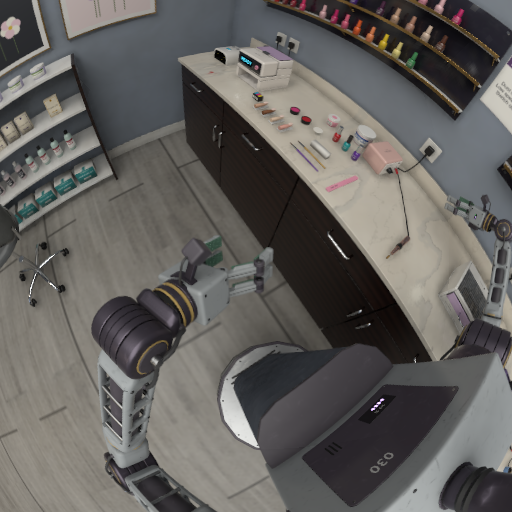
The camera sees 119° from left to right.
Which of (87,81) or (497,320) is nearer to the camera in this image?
(497,320)

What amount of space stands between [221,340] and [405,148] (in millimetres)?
1421

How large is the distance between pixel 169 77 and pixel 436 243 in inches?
81.01

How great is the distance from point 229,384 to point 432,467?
1.05 metres

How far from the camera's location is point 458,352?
0.966ft

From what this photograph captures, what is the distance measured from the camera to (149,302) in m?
0.27

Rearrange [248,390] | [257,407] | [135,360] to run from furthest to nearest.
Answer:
1. [248,390]
2. [257,407]
3. [135,360]

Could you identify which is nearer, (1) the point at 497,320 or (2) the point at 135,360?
(2) the point at 135,360

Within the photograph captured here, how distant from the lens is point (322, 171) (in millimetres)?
860

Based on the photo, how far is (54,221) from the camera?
1500 mm

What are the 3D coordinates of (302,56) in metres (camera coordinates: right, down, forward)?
(0.269, -1.154, 1.078)

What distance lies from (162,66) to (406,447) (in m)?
2.20

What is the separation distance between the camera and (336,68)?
0.97m

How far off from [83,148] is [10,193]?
0.67 metres

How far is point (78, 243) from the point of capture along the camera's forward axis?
147.1cm

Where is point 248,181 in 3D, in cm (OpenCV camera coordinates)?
(-4.0, -39.9, 127.7)

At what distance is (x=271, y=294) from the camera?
1.54 meters

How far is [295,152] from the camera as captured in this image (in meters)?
0.88

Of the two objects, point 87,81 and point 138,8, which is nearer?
point 138,8

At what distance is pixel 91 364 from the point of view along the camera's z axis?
118.7cm

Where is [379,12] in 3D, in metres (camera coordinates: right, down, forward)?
(0.497, -0.979, 0.545)

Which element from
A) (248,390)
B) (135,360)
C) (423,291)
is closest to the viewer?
(135,360)

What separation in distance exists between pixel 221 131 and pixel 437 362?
137.1 cm
